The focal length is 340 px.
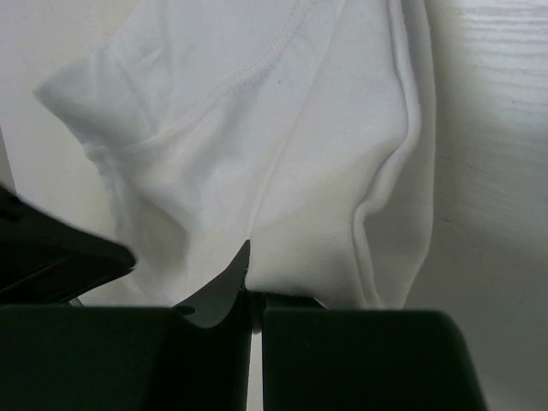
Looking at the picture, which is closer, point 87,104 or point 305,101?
point 305,101

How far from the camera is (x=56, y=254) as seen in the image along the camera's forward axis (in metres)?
0.197

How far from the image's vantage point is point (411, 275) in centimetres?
14.0

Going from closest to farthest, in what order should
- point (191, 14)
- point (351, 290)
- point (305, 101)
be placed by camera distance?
point (351, 290)
point (305, 101)
point (191, 14)

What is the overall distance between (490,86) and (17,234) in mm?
238

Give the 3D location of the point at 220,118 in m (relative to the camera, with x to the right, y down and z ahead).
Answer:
(-0.033, -0.056, 0.203)

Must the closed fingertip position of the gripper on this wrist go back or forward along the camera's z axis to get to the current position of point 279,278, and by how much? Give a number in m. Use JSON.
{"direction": "back", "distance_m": 0.054}

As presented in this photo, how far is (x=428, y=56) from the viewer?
0.397ft

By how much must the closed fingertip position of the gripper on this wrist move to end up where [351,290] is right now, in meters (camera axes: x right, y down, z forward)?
(0.029, 0.006, -0.053)

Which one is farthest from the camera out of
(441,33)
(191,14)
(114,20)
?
(114,20)

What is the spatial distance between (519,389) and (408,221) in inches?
3.12

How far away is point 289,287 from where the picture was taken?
0.298 ft

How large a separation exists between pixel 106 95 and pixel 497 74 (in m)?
0.259

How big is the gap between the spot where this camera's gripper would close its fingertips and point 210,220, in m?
0.098

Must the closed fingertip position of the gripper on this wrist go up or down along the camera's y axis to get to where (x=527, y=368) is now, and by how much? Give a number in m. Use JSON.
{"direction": "down", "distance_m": 0.044}

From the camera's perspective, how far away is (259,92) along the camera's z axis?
181mm

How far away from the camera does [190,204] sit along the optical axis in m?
0.246

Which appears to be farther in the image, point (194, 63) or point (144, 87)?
point (144, 87)

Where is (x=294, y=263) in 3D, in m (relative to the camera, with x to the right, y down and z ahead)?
(0.006, 0.016, 0.100)

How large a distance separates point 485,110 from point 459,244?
51mm

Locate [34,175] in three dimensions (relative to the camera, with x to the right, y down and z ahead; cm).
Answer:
(-40.7, -6.0, 56.3)

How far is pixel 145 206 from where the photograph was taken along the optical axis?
0.286 m

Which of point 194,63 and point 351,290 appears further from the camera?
point 194,63

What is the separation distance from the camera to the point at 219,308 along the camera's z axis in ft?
0.248

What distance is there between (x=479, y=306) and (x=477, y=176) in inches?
2.08

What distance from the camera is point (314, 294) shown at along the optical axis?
0.306ft
